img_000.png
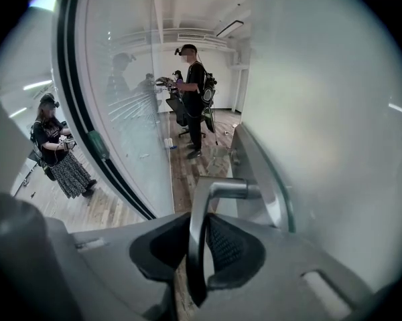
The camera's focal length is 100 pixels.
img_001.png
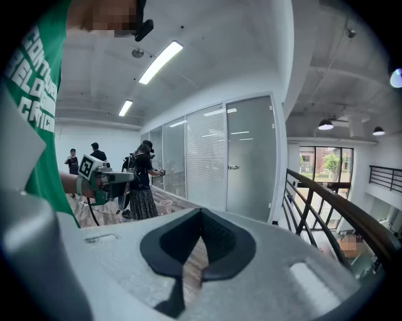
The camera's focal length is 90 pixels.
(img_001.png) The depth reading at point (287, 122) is 1.3 metres.
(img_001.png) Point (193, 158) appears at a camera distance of 2.2 metres.
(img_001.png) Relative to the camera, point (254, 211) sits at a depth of 1.5 metres.
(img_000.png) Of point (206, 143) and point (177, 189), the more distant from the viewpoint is point (206, 143).
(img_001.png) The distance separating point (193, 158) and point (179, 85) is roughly 2.3 metres.
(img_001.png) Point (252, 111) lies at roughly 1.4 metres from the camera.
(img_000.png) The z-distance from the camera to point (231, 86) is 3.9 metres.
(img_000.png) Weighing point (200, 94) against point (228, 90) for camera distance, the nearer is point (200, 94).
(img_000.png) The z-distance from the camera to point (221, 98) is 4.2 metres.
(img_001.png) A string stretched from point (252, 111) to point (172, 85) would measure 2.5 metres.
